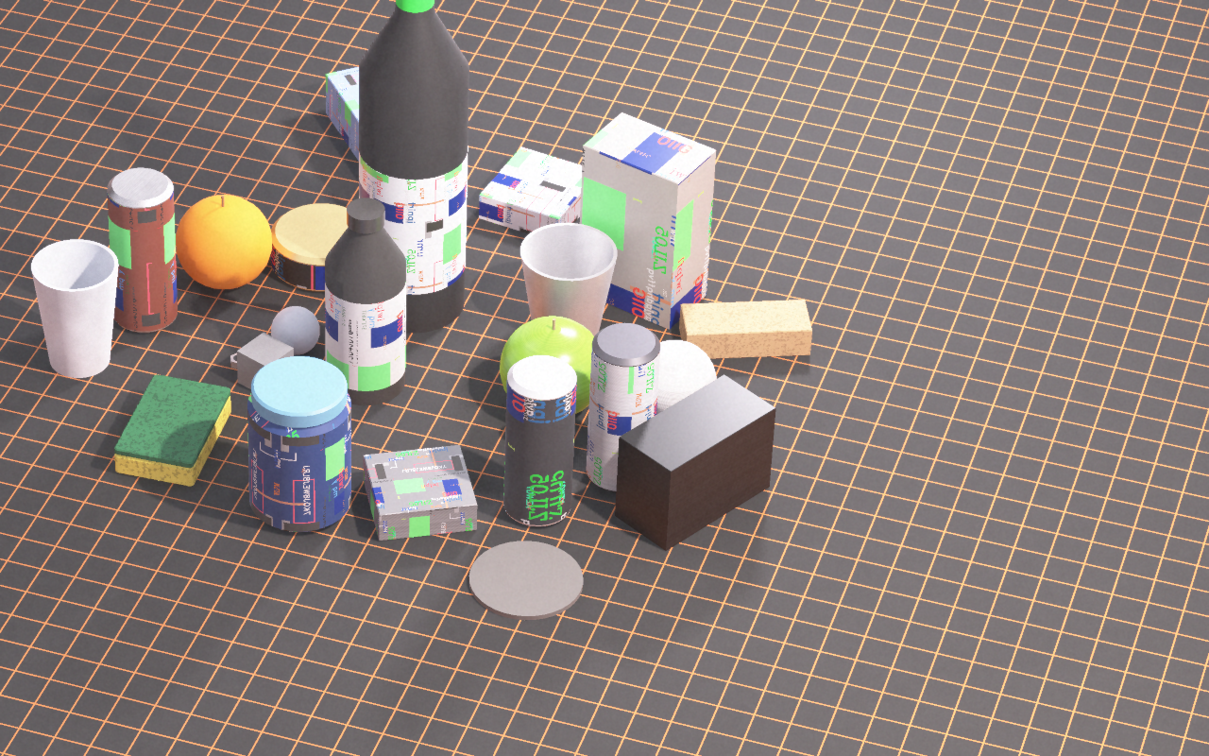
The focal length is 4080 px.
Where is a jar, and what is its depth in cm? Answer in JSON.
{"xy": [299, 444], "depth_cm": 308.9}
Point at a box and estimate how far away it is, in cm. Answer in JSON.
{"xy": [533, 193], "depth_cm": 346.8}
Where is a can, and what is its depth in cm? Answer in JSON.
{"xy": [539, 440], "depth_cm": 310.8}
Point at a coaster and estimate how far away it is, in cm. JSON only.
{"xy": [526, 580], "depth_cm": 311.1}
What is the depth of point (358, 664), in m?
3.036
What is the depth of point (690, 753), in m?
2.974
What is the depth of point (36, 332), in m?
3.335
